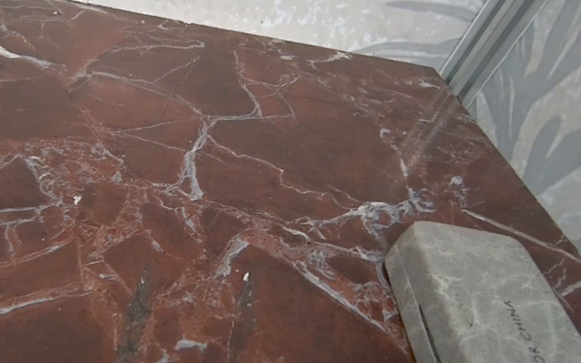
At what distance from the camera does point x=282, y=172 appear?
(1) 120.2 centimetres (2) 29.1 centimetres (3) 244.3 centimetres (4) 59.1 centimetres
(2) 29.1 centimetres
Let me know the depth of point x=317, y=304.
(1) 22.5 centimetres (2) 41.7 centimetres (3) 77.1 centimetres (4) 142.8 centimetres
(1) 22.5 centimetres
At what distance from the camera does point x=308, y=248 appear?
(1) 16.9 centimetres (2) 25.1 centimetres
(2) 25.1 centimetres
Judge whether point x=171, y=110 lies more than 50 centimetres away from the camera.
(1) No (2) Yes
(1) No
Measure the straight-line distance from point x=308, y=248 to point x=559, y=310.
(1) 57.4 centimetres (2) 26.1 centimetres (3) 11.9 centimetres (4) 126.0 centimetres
(3) 11.9 centimetres
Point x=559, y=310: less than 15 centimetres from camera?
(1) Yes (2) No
(2) No
